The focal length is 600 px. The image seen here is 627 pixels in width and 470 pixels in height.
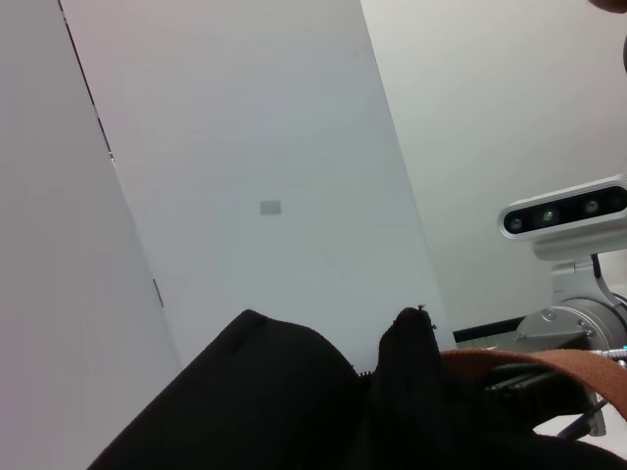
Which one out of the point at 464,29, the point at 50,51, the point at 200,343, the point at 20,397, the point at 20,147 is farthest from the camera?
the point at 464,29

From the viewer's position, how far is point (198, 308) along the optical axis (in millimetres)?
930

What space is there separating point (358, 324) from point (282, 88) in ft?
1.218

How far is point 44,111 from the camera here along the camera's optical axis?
2.501 ft

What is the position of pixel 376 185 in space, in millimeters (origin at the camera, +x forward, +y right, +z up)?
(879, 103, 78)

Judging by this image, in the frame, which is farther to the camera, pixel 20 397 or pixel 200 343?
pixel 200 343

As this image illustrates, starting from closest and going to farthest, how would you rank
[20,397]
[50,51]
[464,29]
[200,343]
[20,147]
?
1. [20,397]
2. [20,147]
3. [50,51]
4. [200,343]
5. [464,29]

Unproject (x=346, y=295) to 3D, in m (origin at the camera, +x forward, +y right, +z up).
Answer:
(0.909, 0.060, -0.087)

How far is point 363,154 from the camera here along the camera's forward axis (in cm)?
87.2

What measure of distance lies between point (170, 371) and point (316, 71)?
1.648 feet

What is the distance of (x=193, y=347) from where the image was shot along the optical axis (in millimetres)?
942

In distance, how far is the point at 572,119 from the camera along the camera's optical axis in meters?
1.737

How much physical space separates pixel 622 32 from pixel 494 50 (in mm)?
339

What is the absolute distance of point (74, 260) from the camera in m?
0.744

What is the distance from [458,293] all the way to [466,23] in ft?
2.668

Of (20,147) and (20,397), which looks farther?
(20,147)

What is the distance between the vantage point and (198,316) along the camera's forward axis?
36.72 inches

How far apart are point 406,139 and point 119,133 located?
1104mm

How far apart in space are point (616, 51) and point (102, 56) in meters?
1.427

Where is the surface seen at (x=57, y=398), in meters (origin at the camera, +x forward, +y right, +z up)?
(0.650, -0.269, -0.173)

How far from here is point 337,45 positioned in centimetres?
84.9

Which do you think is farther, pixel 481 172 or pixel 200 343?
pixel 481 172

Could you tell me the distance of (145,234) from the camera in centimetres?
91.5
